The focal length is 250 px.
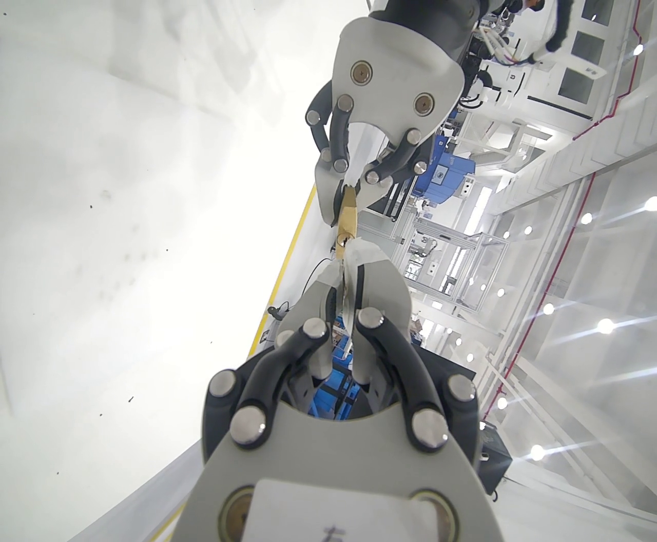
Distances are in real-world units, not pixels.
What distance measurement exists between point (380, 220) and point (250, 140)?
284.3 cm

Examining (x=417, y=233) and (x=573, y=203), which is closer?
(x=417, y=233)

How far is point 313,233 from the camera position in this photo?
2480mm

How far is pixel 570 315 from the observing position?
3.645m

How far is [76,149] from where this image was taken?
0.541ft

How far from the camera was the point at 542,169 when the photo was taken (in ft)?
16.121

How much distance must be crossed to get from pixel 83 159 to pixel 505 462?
3515mm

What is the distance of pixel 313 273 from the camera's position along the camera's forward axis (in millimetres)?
2986

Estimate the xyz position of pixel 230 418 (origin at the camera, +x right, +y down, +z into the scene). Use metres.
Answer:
(-0.028, 0.044, 0.064)

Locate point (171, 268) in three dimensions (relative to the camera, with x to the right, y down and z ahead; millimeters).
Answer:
(-197, 13, 289)

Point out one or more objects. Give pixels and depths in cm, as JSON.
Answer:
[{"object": "lock", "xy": [349, 216], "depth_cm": 18.1}]

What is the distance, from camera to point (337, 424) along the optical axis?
0.061 m

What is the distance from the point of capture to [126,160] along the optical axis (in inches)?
7.89

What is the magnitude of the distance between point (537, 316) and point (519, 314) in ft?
0.933

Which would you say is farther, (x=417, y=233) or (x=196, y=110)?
(x=417, y=233)

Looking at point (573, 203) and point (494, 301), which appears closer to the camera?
point (573, 203)

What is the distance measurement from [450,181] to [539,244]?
2.284 meters

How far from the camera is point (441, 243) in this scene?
3.244 m
